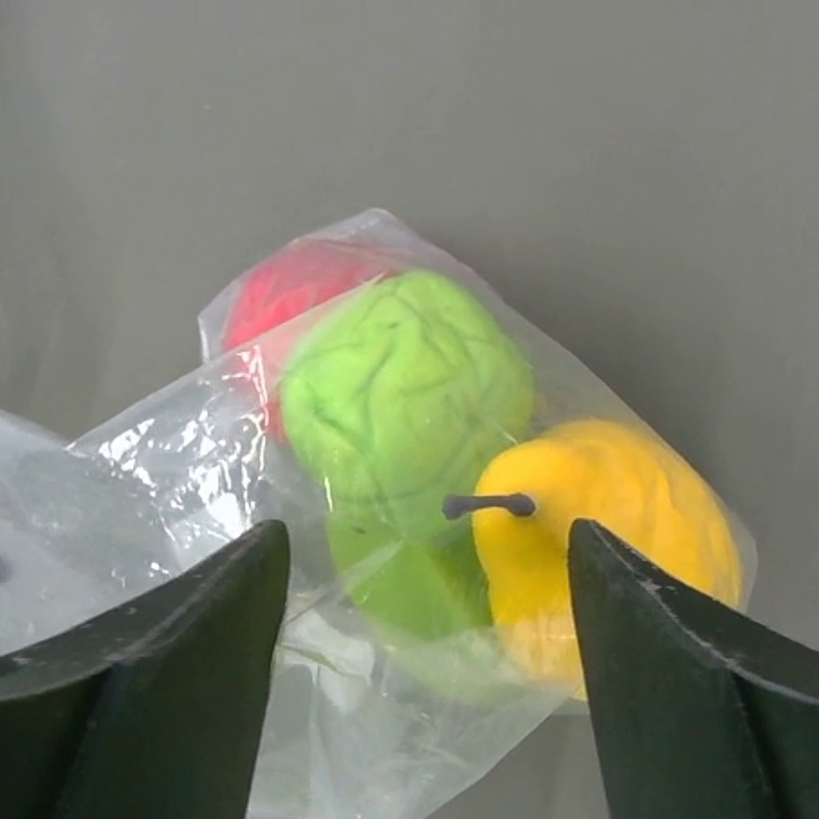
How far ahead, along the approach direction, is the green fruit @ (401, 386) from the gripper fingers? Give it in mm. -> around 43 mm
